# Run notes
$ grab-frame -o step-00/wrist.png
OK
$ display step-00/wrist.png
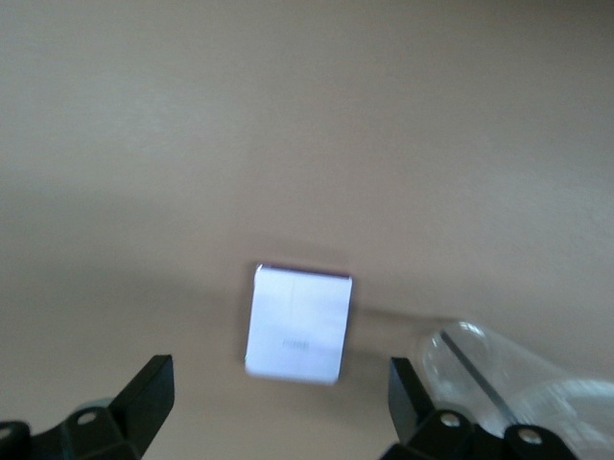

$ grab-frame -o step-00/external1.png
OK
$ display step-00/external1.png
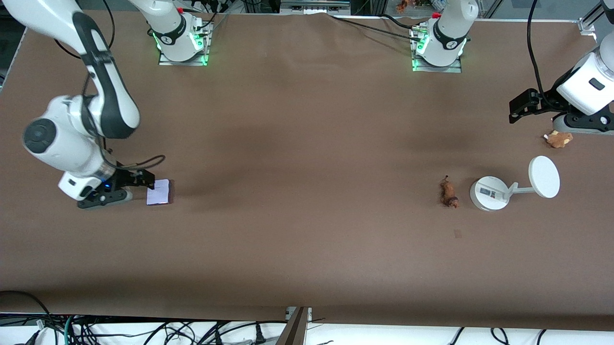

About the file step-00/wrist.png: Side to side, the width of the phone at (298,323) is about 0.075 metres.
